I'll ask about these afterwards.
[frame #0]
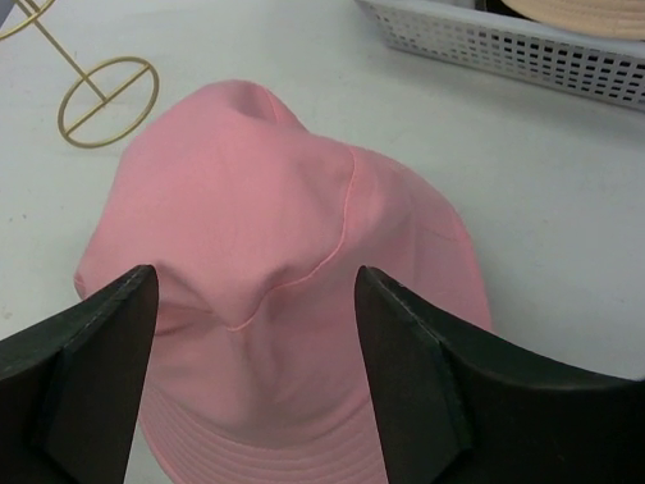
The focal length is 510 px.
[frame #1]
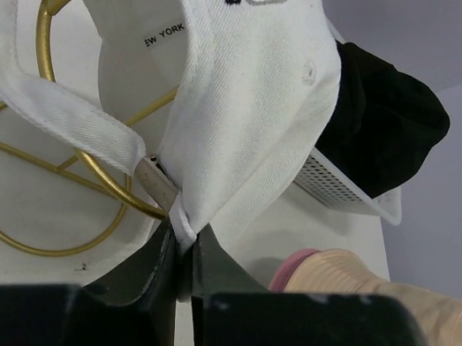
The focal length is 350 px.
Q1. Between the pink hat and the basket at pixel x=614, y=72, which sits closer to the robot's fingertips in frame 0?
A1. The pink hat

